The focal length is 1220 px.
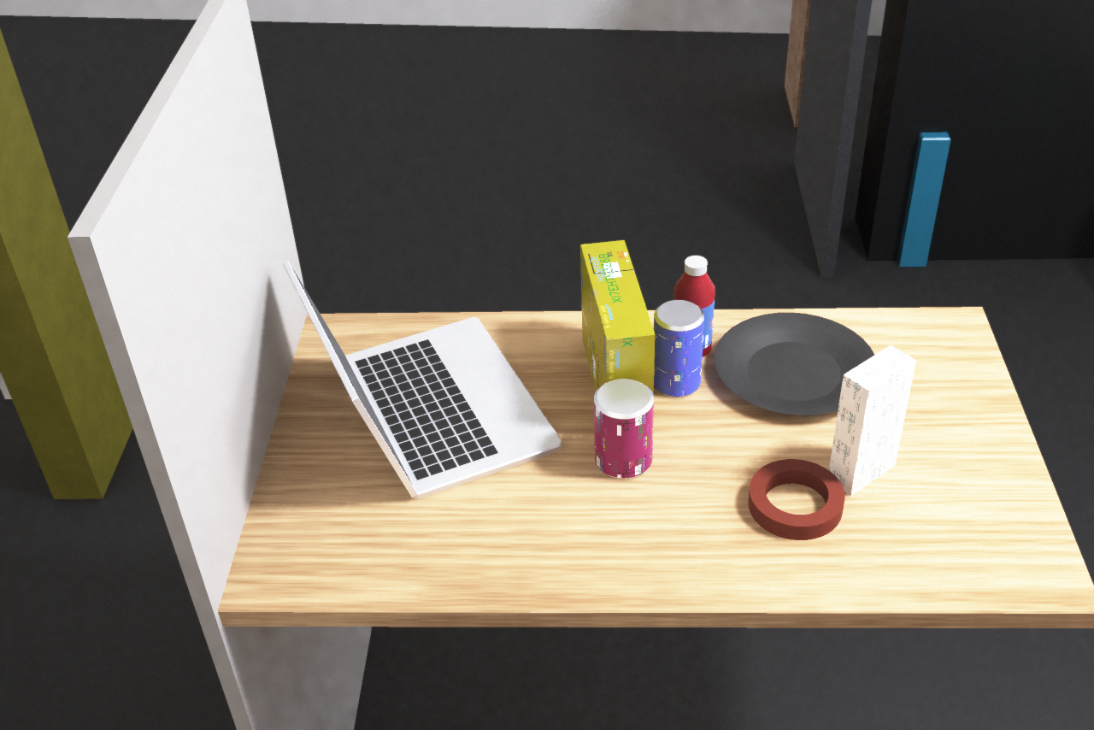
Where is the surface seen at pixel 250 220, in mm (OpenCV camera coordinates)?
(-376, -183, 1555)

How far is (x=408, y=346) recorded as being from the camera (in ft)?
5.750

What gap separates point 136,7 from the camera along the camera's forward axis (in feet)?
14.839

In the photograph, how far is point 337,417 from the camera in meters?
1.660

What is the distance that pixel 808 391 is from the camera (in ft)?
5.446

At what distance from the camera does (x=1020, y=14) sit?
9.000ft

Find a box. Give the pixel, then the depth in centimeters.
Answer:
(614, 316), 153.7 centimeters

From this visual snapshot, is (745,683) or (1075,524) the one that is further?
(1075,524)

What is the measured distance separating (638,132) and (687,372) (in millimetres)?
2236

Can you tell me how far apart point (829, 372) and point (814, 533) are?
0.310 meters

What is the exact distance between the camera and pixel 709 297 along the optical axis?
1.668 meters

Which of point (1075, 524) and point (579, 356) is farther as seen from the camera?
point (1075, 524)

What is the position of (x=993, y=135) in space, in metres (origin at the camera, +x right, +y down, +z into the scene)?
(1.072, -0.551, 2.938)

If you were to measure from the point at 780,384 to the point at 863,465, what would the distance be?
0.709 feet

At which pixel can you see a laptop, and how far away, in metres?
(440, 403), 1.656 metres

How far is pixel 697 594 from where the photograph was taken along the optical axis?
1402mm

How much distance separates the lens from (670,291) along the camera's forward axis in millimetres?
3114

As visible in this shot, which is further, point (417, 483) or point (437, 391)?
point (437, 391)

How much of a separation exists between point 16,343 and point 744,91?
95.89 inches
